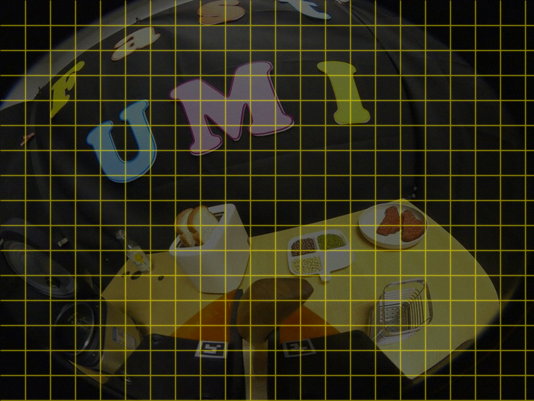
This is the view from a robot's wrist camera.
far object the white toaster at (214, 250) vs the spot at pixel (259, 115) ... The spot at pixel (259, 115)
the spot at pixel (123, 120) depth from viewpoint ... 48.3 cm
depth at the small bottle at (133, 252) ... 47.8 cm
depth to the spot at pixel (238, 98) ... 52.4 cm
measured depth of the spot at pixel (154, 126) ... 51.6 cm
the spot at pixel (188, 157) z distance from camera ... 57.7 cm
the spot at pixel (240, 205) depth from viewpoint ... 66.6 cm
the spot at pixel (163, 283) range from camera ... 46.6 cm
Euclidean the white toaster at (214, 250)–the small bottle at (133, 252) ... 35.6 cm
